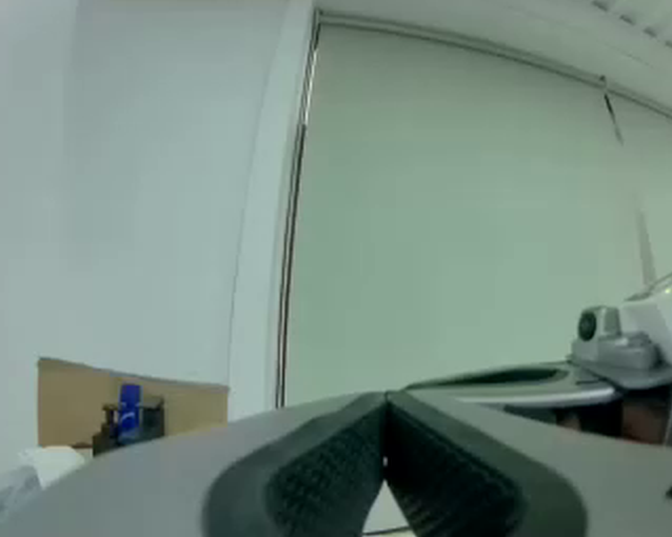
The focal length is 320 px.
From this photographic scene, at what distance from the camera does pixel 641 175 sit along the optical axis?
120.1 cm

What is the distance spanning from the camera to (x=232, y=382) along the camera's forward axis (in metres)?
0.795

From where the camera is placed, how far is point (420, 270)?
1.050 meters

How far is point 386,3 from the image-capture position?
46.93 inches

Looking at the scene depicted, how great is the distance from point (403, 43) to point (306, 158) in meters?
0.789

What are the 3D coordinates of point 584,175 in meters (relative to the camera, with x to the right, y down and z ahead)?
(1.142, -0.417, 1.171)

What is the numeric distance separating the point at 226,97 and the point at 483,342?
120.5 cm

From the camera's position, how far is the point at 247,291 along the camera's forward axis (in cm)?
84.4

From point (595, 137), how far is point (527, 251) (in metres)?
0.845

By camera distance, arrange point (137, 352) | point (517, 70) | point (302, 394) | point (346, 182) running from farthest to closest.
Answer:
point (517, 70), point (346, 182), point (302, 394), point (137, 352)

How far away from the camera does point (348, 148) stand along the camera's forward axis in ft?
3.695

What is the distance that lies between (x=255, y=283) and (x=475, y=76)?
4.331 ft

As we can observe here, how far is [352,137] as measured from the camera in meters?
1.137

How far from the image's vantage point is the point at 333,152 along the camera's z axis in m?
1.120

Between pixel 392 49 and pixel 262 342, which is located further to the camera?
pixel 392 49

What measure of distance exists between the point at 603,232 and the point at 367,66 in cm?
129.3

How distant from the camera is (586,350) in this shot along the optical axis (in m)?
0.154

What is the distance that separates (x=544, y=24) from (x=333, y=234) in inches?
59.21

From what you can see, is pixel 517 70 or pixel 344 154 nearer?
pixel 344 154

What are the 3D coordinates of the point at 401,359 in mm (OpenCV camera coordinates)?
(203, 292, 993)

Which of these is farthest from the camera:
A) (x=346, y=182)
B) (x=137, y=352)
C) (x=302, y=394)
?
(x=346, y=182)

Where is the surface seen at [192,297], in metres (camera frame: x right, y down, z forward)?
(-0.387, 0.083, 0.845)
